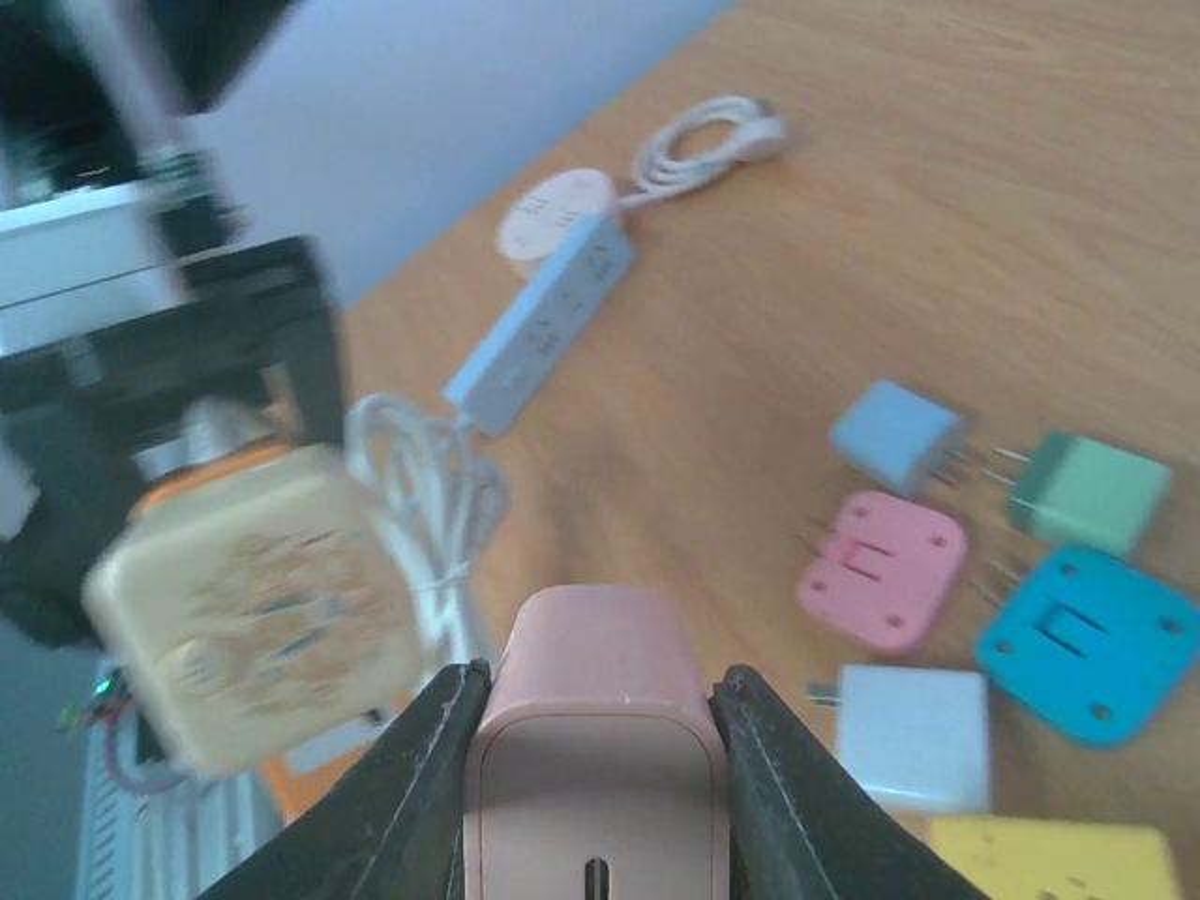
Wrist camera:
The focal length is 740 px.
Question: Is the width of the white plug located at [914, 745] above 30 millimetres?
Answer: yes

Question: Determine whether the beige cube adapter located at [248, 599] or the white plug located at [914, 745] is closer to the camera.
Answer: the beige cube adapter

